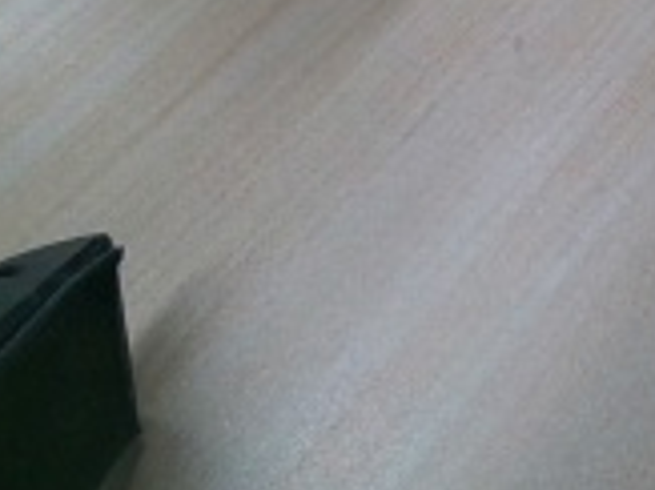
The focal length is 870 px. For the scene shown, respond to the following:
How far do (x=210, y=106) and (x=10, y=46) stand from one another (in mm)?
30

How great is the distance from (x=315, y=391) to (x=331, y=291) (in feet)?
0.038

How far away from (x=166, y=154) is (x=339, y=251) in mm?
26

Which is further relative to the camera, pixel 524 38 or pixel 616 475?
pixel 524 38

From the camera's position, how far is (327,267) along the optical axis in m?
0.101

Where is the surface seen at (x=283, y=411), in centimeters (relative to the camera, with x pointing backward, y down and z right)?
(-9.4, 1.7, -0.4)

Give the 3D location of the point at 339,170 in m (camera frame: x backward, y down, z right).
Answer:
(-0.106, -0.009, 0.002)

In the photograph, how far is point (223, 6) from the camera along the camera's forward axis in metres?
0.120

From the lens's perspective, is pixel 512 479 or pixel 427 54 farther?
pixel 427 54

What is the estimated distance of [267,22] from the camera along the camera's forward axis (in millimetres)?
118

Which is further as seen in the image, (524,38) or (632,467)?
(524,38)

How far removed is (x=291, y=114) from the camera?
0.363 ft

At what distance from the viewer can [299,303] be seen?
9.9cm

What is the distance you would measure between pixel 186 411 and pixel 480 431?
1.22 inches

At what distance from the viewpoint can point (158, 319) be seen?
101 millimetres

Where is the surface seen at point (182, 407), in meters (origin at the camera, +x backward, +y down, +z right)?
(-0.096, 0.017, -0.015)

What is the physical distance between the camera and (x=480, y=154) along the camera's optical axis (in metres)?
0.105

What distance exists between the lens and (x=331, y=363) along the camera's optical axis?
3.77 inches

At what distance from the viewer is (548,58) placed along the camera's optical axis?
4.30 inches

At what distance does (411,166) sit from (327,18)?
0.085 ft

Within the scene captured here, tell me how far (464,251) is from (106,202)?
43mm
